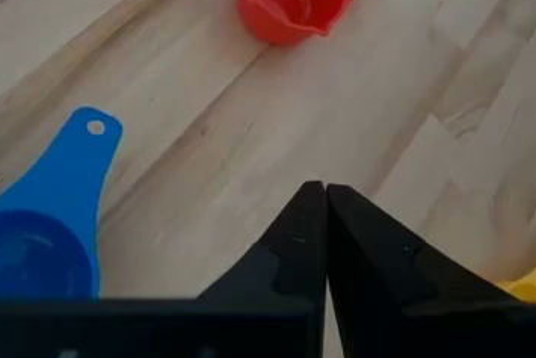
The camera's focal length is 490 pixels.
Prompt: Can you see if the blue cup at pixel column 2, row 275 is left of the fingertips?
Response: Yes.

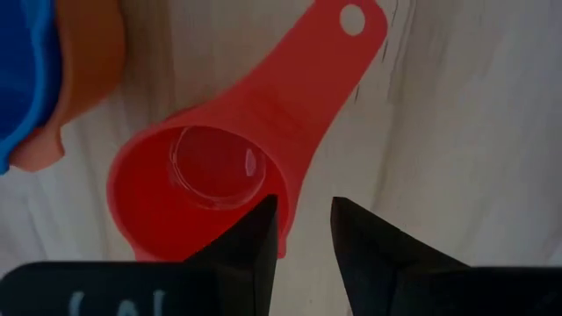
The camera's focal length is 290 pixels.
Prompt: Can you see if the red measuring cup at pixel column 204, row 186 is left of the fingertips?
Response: Yes.

